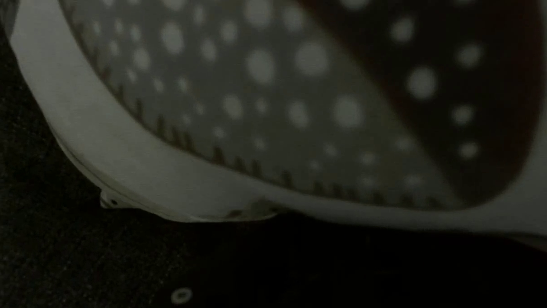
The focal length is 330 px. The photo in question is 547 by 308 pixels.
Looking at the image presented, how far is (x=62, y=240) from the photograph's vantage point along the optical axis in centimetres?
22.0

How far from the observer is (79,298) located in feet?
0.69

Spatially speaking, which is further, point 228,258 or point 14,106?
point 14,106

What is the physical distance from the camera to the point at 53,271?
21.1 centimetres

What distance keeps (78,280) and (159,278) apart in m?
0.05

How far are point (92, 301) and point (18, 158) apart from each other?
0.357ft

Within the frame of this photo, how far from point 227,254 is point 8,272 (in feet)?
0.60

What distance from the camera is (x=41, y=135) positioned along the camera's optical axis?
0.23m

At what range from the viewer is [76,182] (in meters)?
0.23

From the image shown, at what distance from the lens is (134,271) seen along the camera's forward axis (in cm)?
22.8

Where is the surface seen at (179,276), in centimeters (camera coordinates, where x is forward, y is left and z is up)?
(24.2, 6.8, -8.9)

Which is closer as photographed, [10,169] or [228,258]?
[228,258]

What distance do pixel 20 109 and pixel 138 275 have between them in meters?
0.14

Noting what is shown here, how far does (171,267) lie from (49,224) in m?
0.08

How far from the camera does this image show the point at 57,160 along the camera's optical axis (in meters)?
0.23

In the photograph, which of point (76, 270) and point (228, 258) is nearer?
point (228, 258)

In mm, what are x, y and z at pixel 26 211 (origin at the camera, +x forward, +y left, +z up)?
(220, 161, -37)

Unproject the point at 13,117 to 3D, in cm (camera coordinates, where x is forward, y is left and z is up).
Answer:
(23.1, 17.7, 2.5)

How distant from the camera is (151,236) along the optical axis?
9.56 inches

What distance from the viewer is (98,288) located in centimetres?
21.6

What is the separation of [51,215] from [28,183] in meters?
0.03
